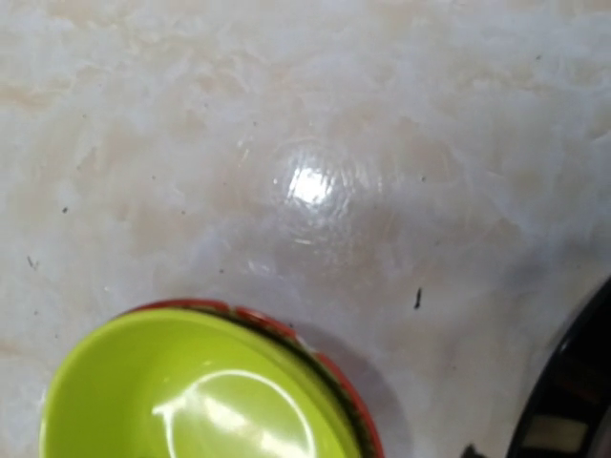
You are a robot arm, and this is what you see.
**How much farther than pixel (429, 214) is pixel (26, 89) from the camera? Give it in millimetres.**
about 41 mm

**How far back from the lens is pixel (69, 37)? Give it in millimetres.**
about 228 mm

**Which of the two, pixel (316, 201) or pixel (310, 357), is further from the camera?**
pixel (316, 201)

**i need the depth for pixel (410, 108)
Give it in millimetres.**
about 194 mm

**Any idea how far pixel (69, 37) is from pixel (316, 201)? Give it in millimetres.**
about 156 mm

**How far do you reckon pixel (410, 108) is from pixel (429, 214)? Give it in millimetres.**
about 44 mm

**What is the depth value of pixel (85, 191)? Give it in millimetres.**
about 218 mm

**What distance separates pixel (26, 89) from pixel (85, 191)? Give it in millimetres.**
about 71 mm

